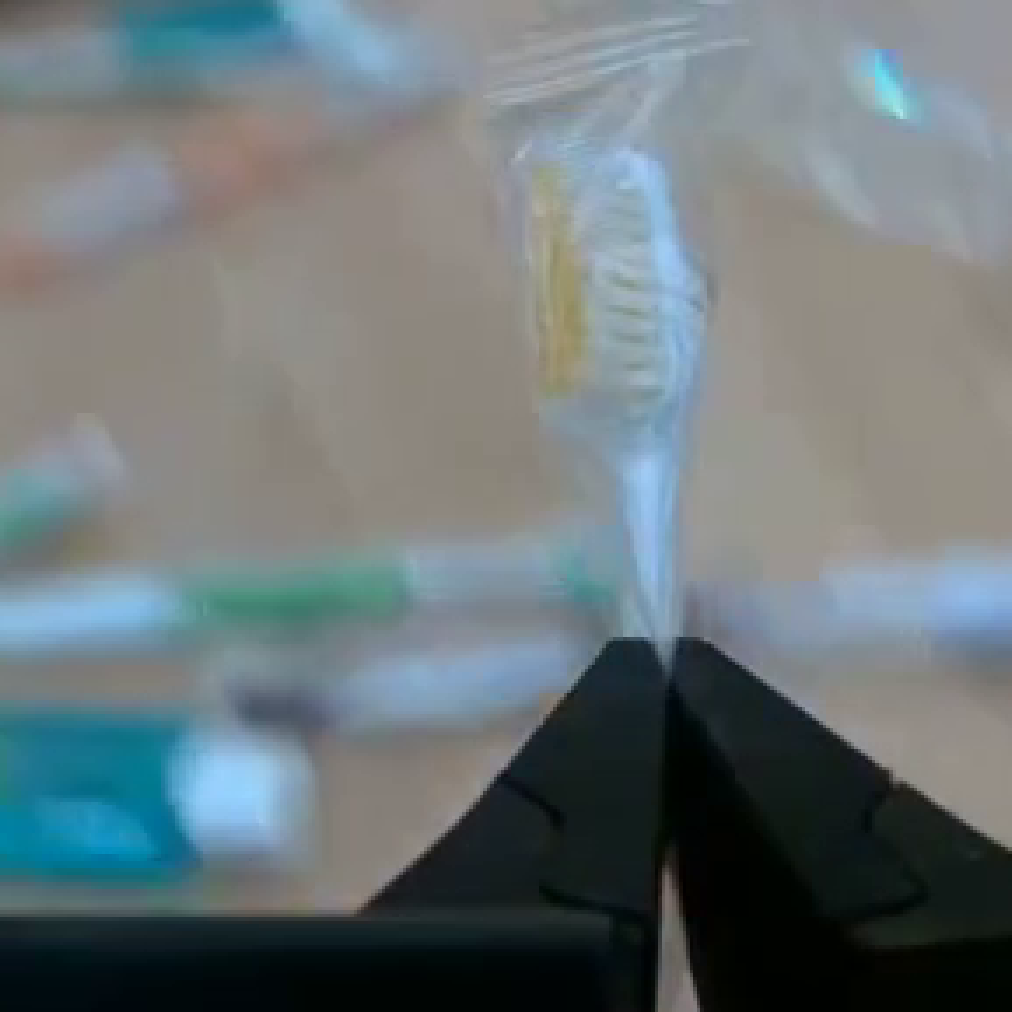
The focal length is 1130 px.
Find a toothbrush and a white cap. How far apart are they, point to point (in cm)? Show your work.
Toothbrush: pixel (124, 611), depth ≈ 28.7 cm
White cap: pixel (239, 775), depth ≈ 23.5 cm
Difference in the image plane ≈ 5.2 cm
Depth difference = 28.7 - 23.5 = 5.2 cm
Straight-line distance = sqrt(difference in the image plane^2 + depth difference^2) = sqrt(5.2^2 + 5.2^2) = 7.4 cm
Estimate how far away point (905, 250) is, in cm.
35.0
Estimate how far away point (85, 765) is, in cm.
24.2
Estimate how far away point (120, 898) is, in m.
0.234
